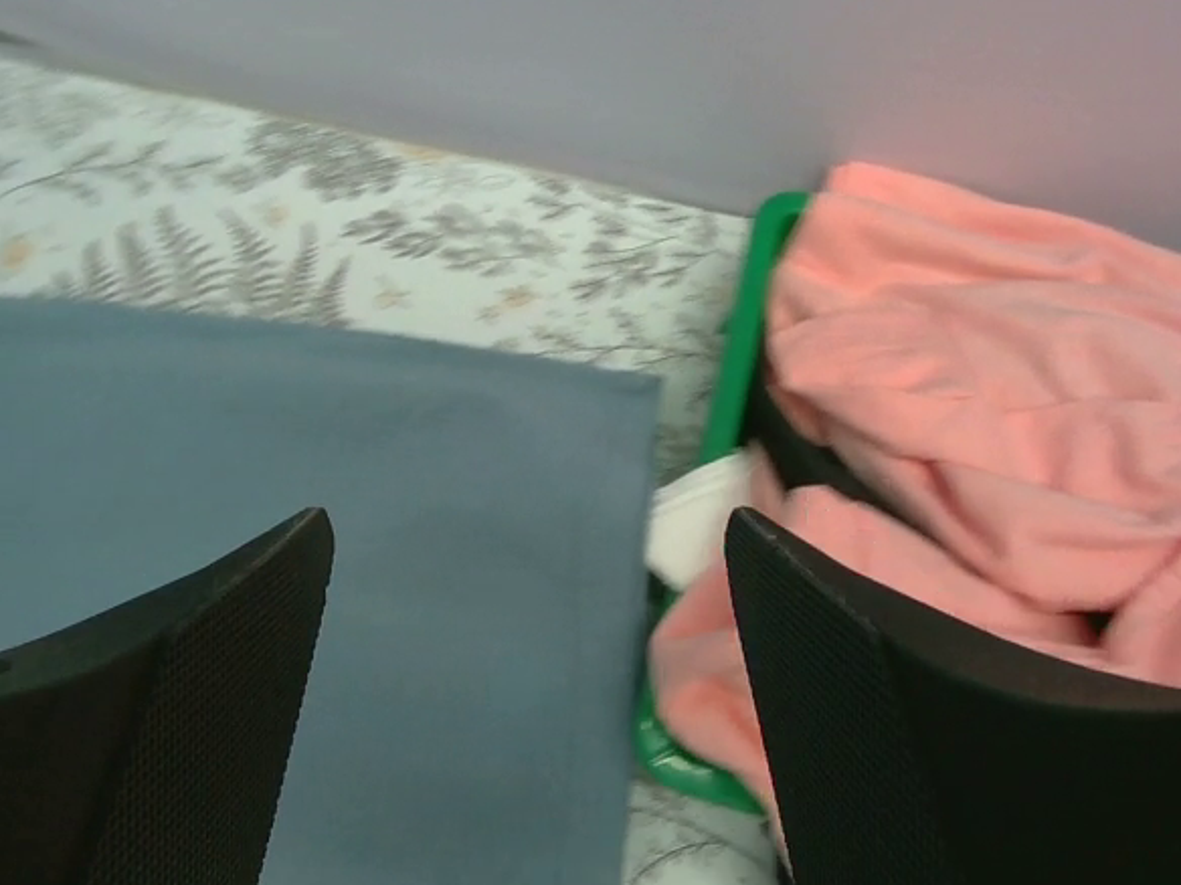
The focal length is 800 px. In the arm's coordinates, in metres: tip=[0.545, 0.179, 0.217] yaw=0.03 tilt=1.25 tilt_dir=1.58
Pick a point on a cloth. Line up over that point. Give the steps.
Cloth: at (81, 453)
Going straight down, the gripper lands at: (503, 643)
Gap right in the image ≈ -0.188 m
Gap up in the image ≈ 0.078 m
Image right, in the arm's axes = (cos(yaw), sin(yaw)) = (cos(0.03), sin(0.03)) = (1.000, 0.030)
Image up, in the arm's axes = (-sin(yaw), cos(yaw)) = (-0.030, 1.000)
Move = gap right × image right + gap up × image up = -0.188 × (1.000, 0.030) + 0.078 × (-0.030, 1.000) = (-0.190, 0.072) m
Target = tip + move = (0.545, 0.179) + (-0.190, 0.072) = (0.355, 0.251) m
Distance to move = √((-0.190)² + 0.072²) = 0.203 m
Lined up to begin with (within 0.02 m)? 0.203 ≥ 0.02, so no
